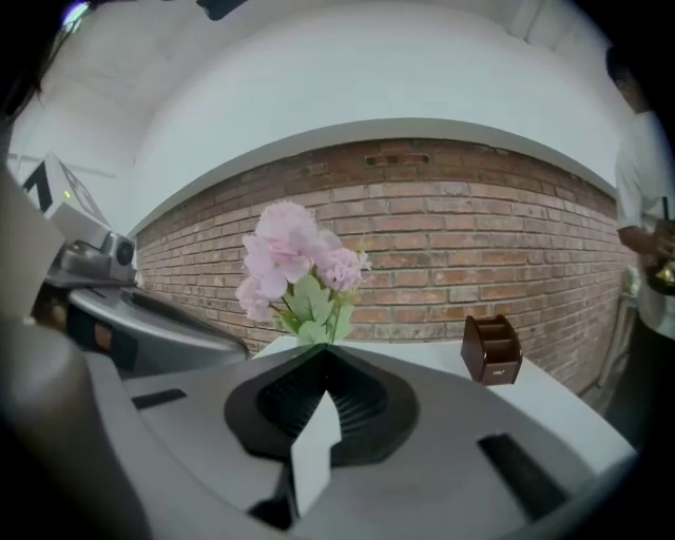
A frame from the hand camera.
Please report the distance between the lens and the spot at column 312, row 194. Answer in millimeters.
540
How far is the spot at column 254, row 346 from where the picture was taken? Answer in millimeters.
636
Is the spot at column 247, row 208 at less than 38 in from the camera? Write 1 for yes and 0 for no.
1
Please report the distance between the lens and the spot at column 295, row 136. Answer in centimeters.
40.7
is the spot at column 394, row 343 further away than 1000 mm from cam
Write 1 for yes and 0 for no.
0
